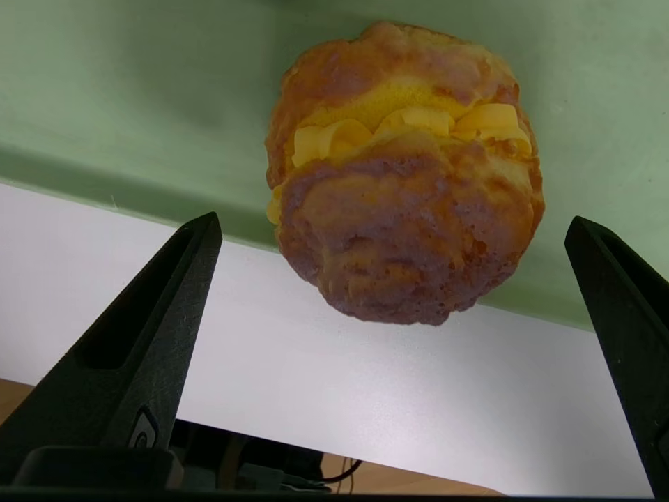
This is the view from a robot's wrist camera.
distance from the point at [111, 127] to the point at [252, 184]? Report lengths in meters.
0.050 metres
What's the camera depth reading for the pastry at [401, 188]? Report lengths in meters.
0.095 metres
Compare the depth of the point at [414, 135] and the point at [217, 479]. Which is farther?
the point at [217, 479]
Now determine: the point at [657, 400] or the point at [150, 237], which is farther from the camera?
the point at [150, 237]
